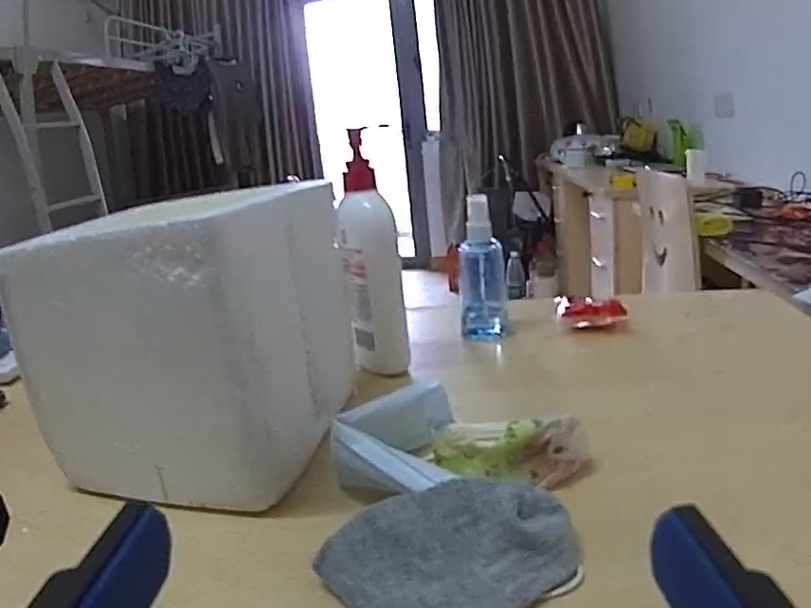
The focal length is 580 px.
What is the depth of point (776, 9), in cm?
126.6
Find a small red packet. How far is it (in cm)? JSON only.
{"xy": [591, 312], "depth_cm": 51.1}
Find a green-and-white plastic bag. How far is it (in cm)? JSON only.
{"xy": [518, 440], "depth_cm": 29.0}
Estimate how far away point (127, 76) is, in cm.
252.1
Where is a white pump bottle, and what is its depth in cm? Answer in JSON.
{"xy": [373, 275], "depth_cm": 44.1}
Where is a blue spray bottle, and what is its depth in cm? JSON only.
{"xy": [482, 281], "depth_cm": 51.6}
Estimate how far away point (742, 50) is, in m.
1.564
